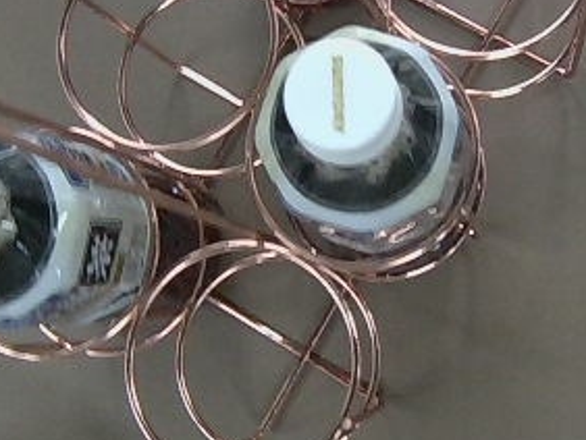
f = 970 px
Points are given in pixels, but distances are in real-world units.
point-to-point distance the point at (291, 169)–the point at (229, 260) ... 19 cm
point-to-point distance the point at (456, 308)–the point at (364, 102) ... 21 cm
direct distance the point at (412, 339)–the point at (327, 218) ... 16 cm
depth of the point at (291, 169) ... 29 cm
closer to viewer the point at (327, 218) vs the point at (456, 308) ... the point at (327, 218)
